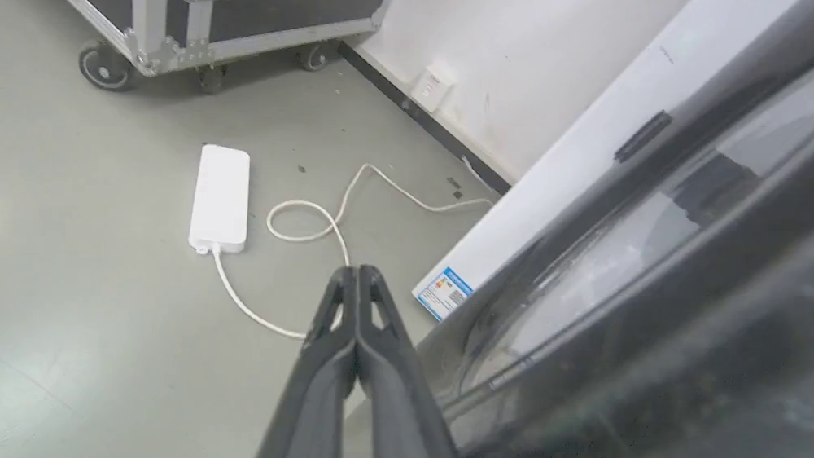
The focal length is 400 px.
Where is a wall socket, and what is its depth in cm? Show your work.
Location: (435, 82)
Edge pixels: (419, 105), (445, 68)
Size in the image = √((445 - 419)² + (105 - 68)²) = 45 px
Physical size ≈ 12.2 cm
Depth = focal length · physical size / size in the image = 400 · 12.2 / 45 = 108.4 cm
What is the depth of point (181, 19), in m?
0.67
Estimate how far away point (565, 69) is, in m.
0.92
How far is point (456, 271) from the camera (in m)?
0.67
